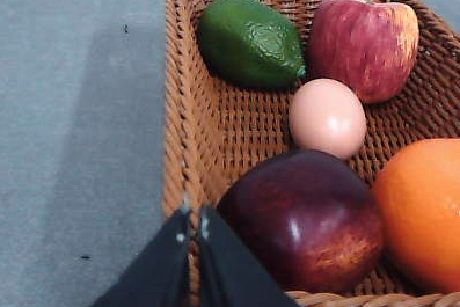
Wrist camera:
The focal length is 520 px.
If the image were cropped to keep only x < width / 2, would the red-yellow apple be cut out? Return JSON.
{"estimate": "yes"}
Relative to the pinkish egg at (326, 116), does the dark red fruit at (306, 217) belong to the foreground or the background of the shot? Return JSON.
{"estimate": "the foreground"}
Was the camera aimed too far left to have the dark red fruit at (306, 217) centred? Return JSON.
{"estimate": "yes"}
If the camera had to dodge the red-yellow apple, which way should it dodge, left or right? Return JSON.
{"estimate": "left"}
